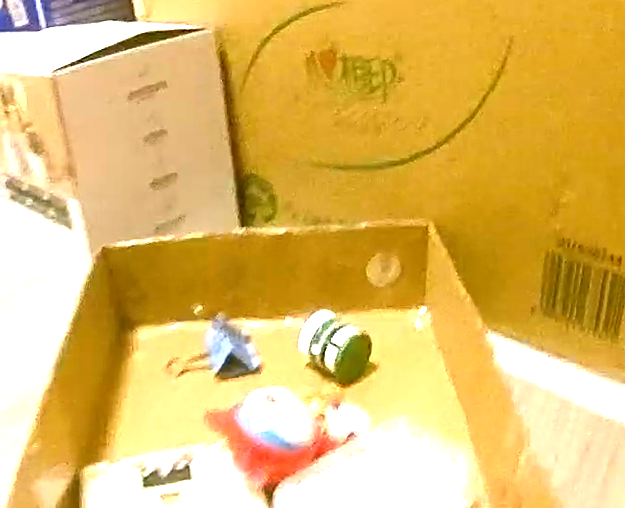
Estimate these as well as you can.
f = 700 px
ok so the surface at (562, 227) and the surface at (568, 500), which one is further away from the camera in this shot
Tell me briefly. Looks like the surface at (562, 227).
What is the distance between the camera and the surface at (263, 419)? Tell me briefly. I'd say 315 mm.
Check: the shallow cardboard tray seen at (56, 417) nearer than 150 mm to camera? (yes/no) no
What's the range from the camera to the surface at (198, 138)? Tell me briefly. 506 mm or so.
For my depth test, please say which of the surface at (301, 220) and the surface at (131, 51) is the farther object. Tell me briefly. That's the surface at (301, 220).
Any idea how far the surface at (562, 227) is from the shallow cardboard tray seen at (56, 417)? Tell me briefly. 294 mm or so.
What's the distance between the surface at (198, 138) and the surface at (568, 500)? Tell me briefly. 339 mm or so.
